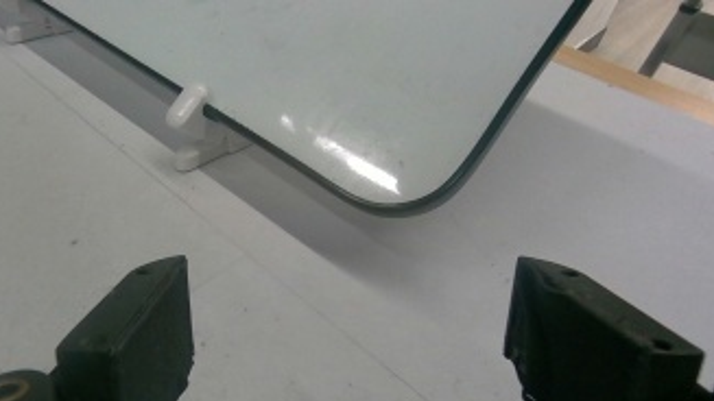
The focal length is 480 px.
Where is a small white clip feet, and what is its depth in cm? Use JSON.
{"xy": [219, 142], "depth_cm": 22.7}
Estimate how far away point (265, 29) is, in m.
0.205
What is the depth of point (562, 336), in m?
0.081
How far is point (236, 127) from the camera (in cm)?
20.3
